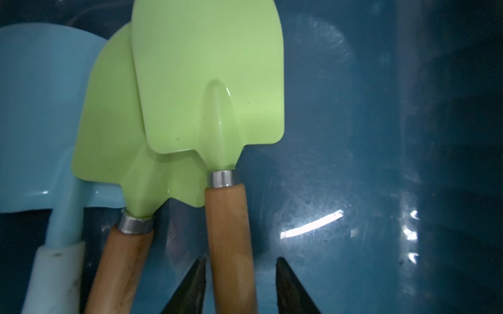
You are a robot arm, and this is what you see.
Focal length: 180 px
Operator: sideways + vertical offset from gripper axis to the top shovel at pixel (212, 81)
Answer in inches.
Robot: 0.6 in left, then 3.1 in up
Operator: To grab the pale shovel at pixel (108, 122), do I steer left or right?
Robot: left
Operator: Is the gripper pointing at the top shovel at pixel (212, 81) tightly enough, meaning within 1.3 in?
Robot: no
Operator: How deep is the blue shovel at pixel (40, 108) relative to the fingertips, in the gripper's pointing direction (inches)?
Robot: about 0.5 in
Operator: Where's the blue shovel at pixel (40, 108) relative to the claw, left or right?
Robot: left
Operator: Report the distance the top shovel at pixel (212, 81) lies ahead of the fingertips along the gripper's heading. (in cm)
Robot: about 2.8 cm
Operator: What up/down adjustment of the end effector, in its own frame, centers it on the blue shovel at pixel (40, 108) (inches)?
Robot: 2.7 in up
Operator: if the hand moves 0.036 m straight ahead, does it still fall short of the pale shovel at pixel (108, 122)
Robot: no
